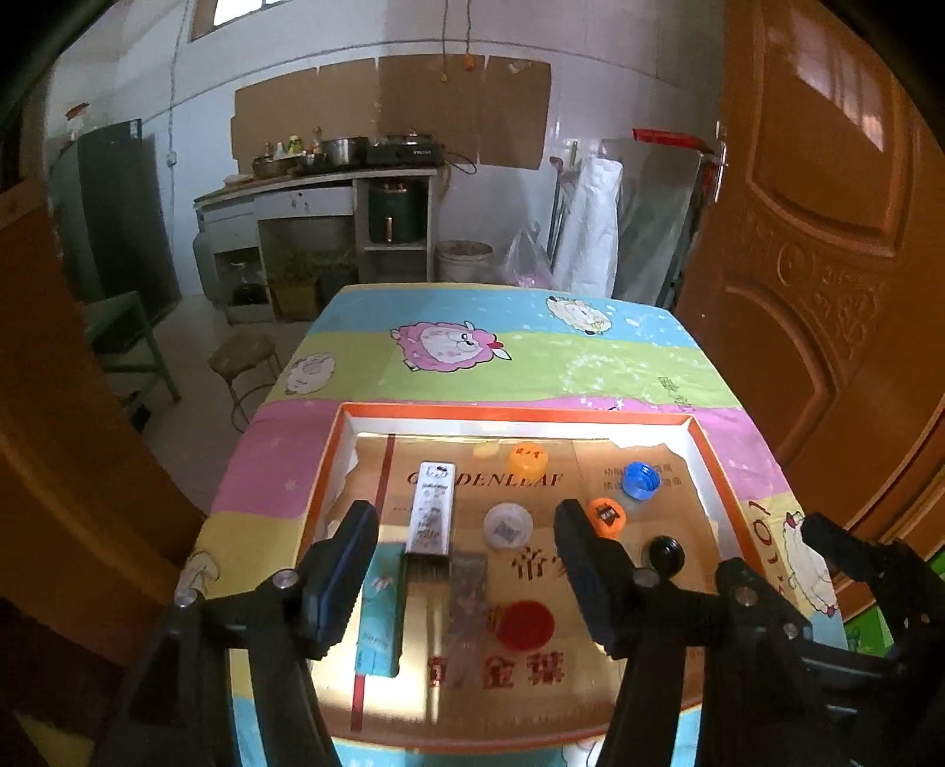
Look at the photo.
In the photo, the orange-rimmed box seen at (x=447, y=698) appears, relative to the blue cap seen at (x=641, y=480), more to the left.
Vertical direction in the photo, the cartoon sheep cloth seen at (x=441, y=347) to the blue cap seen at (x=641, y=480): down.
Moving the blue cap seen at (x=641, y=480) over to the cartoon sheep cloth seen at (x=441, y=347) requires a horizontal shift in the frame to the left.
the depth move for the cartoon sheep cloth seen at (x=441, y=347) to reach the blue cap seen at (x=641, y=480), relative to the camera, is closer
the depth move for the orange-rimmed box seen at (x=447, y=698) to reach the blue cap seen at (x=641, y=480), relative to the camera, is farther
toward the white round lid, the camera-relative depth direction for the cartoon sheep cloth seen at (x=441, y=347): closer
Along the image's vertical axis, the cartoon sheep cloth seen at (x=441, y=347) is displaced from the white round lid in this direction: up.
